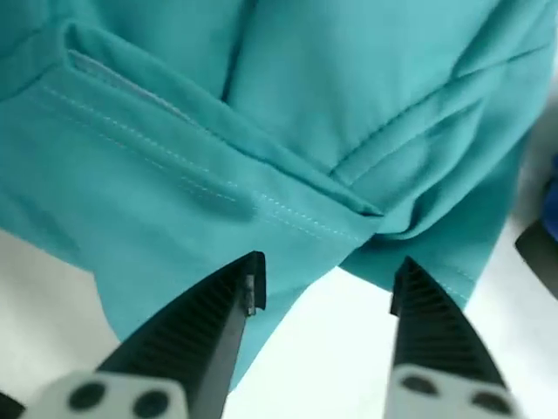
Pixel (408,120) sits 5.3 inches from the camera.
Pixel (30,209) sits 6.6 inches from the camera.
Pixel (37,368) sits 8.8 inches from the camera.
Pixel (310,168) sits 5.8 inches from the camera.
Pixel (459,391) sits 2.9 inches from the camera.
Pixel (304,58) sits 5.1 inches from the camera.
